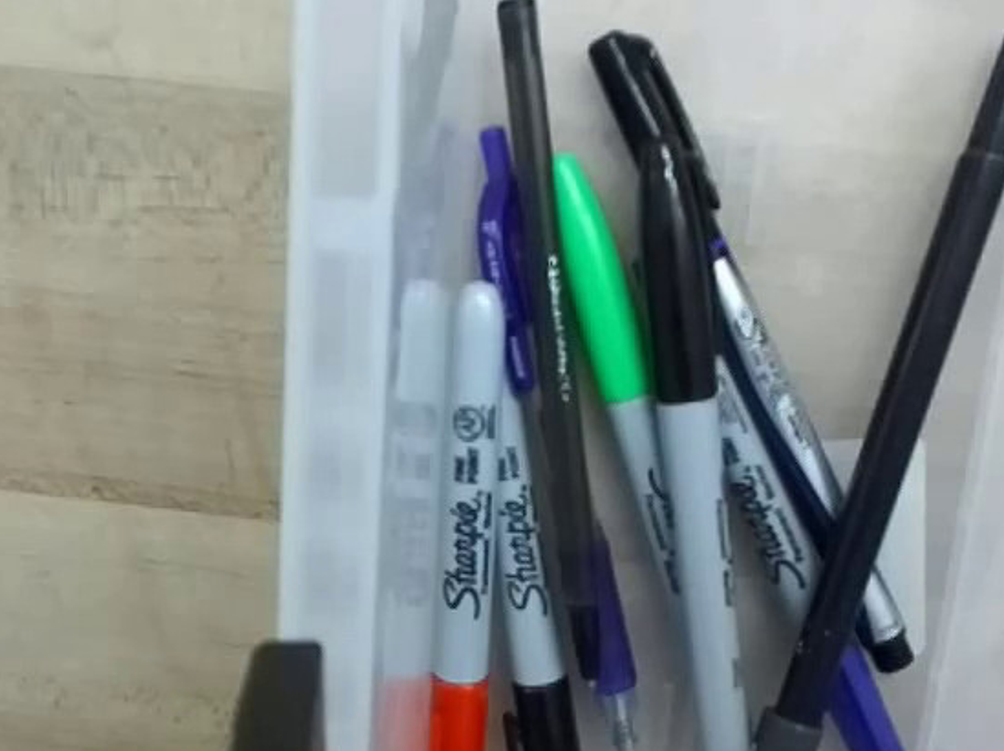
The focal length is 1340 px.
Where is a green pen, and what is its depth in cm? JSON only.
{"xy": [587, 247], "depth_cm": 26.5}
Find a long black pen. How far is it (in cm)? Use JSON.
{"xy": [979, 183], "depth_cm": 25.8}
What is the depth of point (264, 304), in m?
0.291
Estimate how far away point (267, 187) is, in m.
0.284
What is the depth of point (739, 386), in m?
0.275
